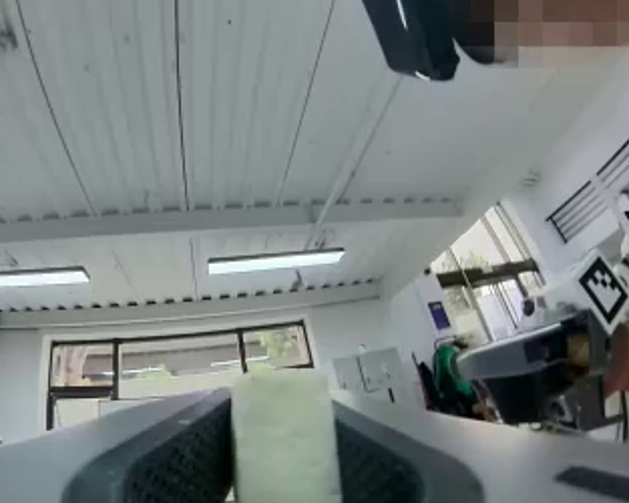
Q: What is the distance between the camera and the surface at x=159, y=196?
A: 202 centimeters
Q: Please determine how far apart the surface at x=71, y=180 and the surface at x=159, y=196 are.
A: 64 centimeters
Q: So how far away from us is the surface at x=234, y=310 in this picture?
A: 389 centimeters
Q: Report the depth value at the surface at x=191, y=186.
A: 203 centimeters
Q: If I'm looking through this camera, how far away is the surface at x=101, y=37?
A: 101 centimeters
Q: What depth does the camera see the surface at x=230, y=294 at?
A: 388 centimeters
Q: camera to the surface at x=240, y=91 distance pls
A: 154 centimeters
